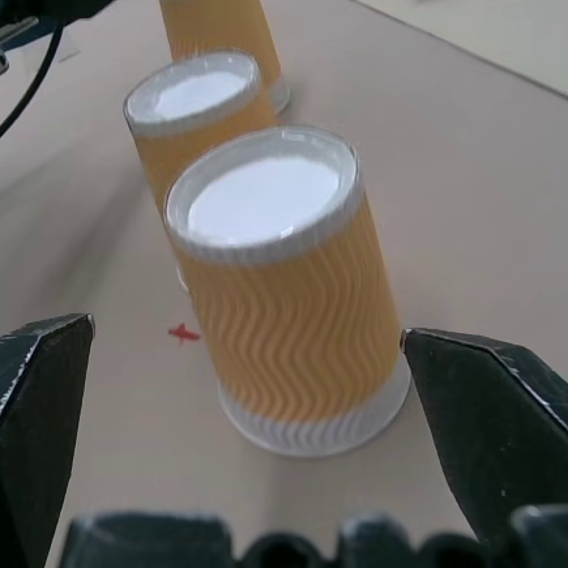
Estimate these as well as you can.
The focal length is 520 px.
Prompt: Tell me how long the cup located at (x=272, y=226) is, end to end. (Unit: cm) Just the number.
Response: 10.4

Prompt: I'd like to know the width of the cup located at (x=272, y=226). (Unit: cm) Just the number.
Response: 5.5

Prompt: distance from camera to the cup located at (x=272, y=226)? (Unit: cm) Just the number.
Response: 12.6

